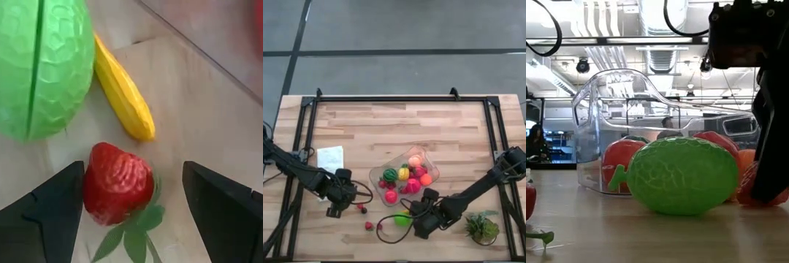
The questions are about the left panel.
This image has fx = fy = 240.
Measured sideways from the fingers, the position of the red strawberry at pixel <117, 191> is 1.0 centimetres to the left.
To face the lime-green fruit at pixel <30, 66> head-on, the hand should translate 3.8 centimetres to the left and 4.8 centimetres up.
